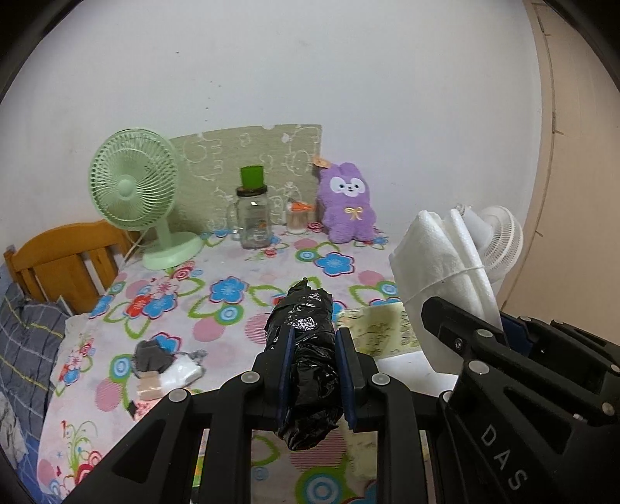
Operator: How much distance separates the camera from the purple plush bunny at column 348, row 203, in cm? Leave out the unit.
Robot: 54.9
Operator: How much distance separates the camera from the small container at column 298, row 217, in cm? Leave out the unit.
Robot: 58.8
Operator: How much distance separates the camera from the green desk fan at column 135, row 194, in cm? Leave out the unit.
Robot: 33.5
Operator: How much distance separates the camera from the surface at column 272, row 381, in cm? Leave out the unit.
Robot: 7.7
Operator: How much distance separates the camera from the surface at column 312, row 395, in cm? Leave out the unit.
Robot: 9.3
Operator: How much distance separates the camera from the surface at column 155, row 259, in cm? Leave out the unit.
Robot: 47.0
